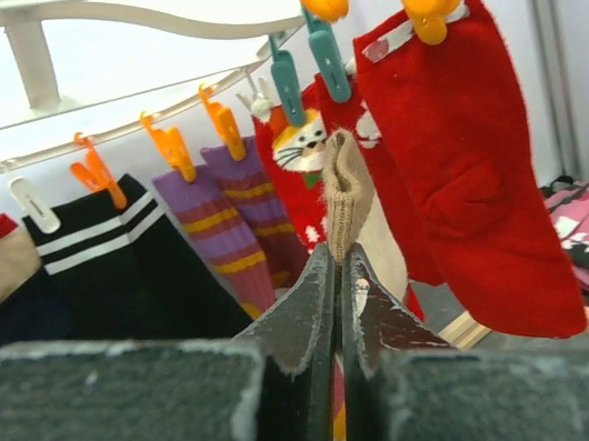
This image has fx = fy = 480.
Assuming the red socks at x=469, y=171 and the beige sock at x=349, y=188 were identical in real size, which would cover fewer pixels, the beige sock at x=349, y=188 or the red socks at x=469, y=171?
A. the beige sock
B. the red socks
B.
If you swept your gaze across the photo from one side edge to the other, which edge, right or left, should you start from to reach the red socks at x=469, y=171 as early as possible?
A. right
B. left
A.
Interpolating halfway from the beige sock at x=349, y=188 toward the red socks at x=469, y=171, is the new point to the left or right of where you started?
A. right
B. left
A.
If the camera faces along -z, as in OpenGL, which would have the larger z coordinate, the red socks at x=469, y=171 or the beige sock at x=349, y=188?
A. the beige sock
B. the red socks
A.
